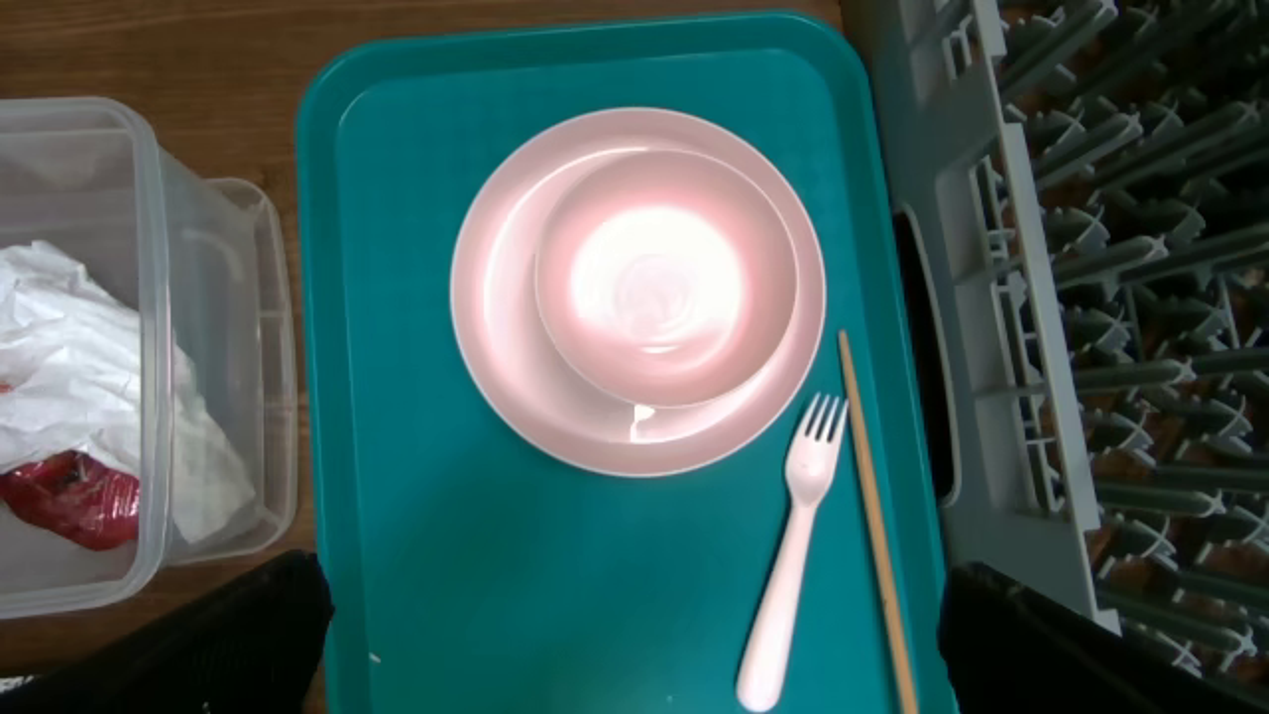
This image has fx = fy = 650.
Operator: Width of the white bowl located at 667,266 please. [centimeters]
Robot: 12.9 centimeters
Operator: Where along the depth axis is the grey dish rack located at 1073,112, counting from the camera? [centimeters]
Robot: 33.3 centimeters
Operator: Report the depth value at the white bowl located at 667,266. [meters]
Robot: 0.331 meters
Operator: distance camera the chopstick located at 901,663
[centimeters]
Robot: 30.7 centimeters
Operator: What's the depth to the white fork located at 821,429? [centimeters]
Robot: 32.9 centimeters
